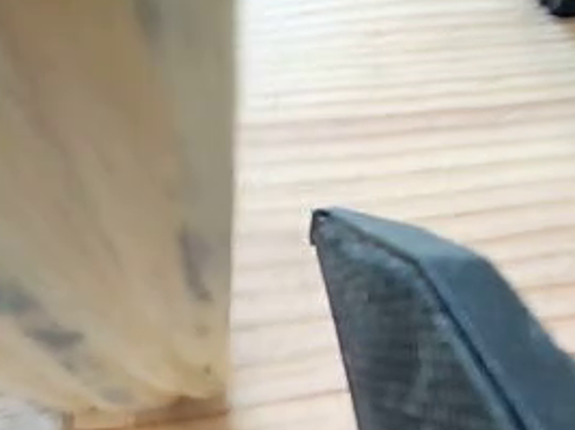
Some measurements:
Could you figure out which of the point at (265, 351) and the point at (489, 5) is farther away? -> the point at (489, 5)
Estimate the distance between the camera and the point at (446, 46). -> 19 cm
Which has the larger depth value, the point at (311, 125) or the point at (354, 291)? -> the point at (311, 125)
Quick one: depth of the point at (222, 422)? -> 13 cm
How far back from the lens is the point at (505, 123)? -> 17 cm
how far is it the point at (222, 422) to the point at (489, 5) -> 14 cm
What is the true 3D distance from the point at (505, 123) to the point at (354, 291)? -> 10 cm
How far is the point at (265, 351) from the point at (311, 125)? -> 6 cm
